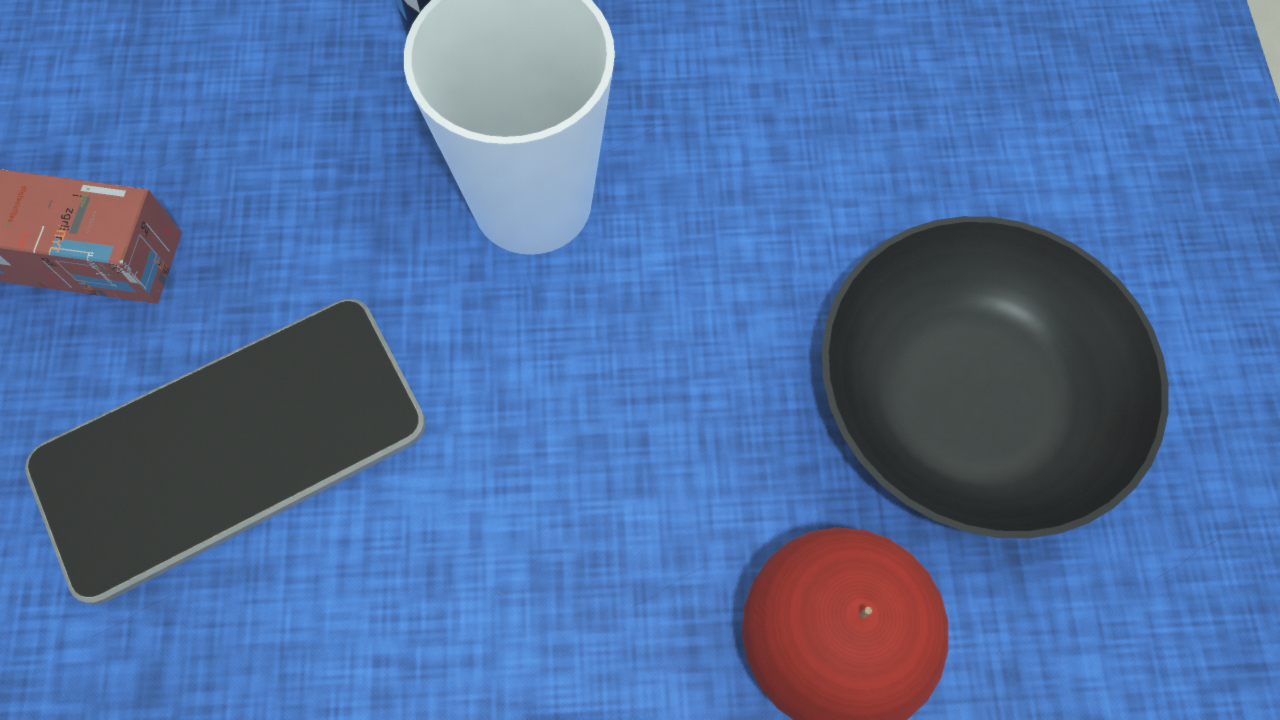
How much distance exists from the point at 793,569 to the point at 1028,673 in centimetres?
12.5

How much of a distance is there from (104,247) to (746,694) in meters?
0.334

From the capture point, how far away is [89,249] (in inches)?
18.90

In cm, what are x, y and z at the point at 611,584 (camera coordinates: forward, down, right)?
(47.0, 9.5, -1.2)

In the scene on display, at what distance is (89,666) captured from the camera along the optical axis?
0.455 meters

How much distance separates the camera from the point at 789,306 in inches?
20.46

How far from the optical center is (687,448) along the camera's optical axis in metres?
0.493

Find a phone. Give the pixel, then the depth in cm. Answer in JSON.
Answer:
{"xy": [221, 450], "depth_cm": 48.2}

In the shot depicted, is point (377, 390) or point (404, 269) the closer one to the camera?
point (377, 390)

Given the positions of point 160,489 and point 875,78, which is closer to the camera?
point 160,489

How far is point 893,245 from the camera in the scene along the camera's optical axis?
0.496 m

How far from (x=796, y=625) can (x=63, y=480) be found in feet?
1.039

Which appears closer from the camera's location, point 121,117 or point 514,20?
point 514,20

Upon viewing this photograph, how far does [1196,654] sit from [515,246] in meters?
0.345

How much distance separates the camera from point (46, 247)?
0.480m

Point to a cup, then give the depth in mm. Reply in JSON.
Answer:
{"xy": [516, 94], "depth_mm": 508}

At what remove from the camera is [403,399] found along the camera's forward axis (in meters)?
0.491

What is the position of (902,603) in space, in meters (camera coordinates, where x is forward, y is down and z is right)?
(0.399, 0.088, 0.095)

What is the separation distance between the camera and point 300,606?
1.527 ft
